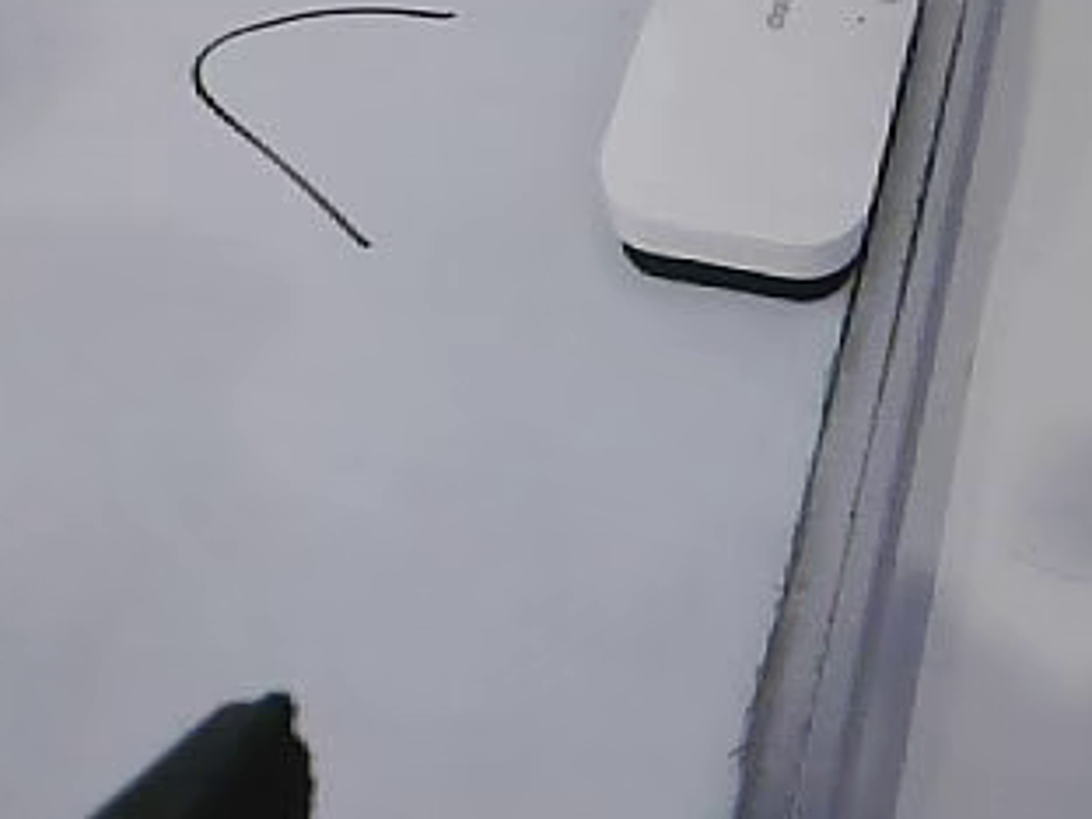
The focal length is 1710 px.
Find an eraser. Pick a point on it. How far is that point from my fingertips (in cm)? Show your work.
Where the fingertips would meet: pixel (719, 807), depth ≈ 12.1 cm
Eraser: pixel (778, 68), depth ≈ 43.0 cm
Ahead = object depth - fingertip depth = 43.0 - 12.1 = 30.9 cm
Right of the fingertips ≈ 1.2 cm
Down from the fingertips ≈ -12.1 cm
Total distance = sqrt(ahead^2 + right^2 + down^2) = sqrt(30.9^2 + 1.2^2 + (-12.1)^2) = 33.2 cm
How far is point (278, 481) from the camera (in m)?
0.372
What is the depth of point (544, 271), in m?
0.411
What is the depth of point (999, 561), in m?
0.375
